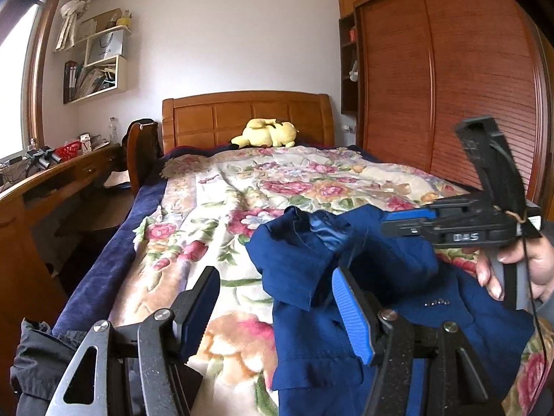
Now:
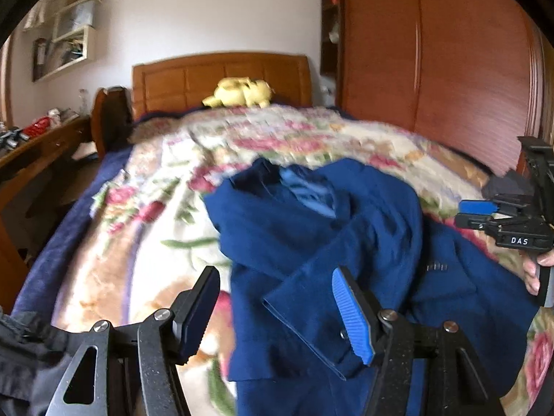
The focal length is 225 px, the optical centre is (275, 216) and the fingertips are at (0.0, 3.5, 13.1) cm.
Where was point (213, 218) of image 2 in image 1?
[255, 262]
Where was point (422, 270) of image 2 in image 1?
[428, 305]
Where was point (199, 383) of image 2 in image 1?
[247, 393]
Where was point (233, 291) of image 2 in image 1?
[275, 322]
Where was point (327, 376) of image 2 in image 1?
[348, 385]
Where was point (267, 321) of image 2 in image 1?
[303, 345]
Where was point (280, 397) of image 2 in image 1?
[312, 402]
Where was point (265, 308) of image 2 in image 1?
[301, 335]
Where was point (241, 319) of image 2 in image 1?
[283, 345]
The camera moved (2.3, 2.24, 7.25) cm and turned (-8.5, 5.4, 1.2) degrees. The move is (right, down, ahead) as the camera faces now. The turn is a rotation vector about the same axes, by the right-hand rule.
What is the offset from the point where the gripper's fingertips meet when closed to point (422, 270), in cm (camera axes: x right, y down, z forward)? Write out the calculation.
In image 1: (428, 305)
Lens distortion: too large to triangulate
Depth by eye ≈ 25.8 cm
Right of the camera ≈ 20.5 cm
Down from the camera ≈ 7.5 cm
Offset = (right, down, depth) − fingertips = (20.5, 7.5, 25.8) − (0.0, 3.5, 13.1) = (20.5, 4.0, 12.7) cm
Between the fingers? no
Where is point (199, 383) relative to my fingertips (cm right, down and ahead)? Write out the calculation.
In image 1: (247, 393)
Lens distortion: too large to triangulate
Depth by eye ≈ 17.0 cm
Right of the camera ≈ -7.7 cm
Down from the camera ≈ 16.8 cm
Offset = (right, down, depth) − fingertips = (-7.7, 16.8, 17.0) − (0.0, 3.5, 13.1) = (-7.7, 13.3, 3.9) cm
Between the fingers? no
